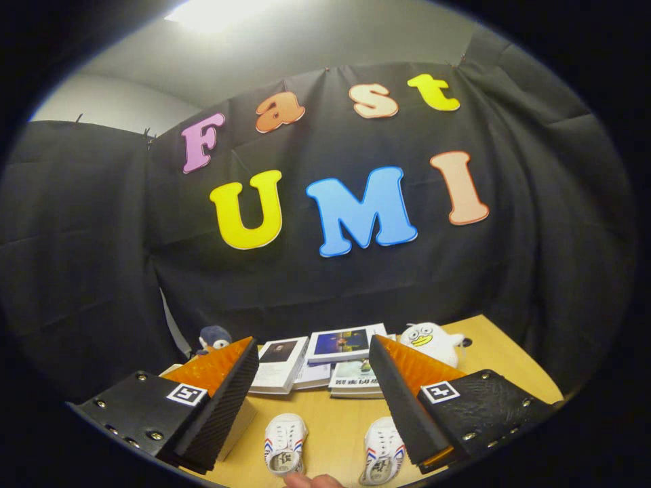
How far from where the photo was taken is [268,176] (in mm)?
804

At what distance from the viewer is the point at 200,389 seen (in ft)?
0.202

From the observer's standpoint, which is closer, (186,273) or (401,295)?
(401,295)

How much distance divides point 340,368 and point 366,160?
73.8 centimetres

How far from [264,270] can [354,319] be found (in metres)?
0.415

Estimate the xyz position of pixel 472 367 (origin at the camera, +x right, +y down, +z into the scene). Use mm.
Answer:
(353, 324, 357)

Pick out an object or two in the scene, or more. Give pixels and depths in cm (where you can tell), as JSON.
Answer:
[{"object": "dark blue plush", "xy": [213, 337], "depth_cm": 52.0}, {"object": "wooden table", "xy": [498, 359]}, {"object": "white duck plush", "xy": [430, 342], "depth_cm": 39.8}]

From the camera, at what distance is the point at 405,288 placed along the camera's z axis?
0.746 meters

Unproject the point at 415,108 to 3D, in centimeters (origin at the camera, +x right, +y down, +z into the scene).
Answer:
(35.6, -61.0, 66.4)

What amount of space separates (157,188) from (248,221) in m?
0.684

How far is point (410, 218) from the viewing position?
28.40 inches

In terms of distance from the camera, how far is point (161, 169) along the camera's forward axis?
0.934 meters

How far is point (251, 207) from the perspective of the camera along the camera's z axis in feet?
2.741

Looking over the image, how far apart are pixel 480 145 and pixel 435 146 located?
207 mm

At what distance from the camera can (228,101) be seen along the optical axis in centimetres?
82.6

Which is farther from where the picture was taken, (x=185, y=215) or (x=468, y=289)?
(x=185, y=215)

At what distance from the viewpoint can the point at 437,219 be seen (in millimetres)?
703
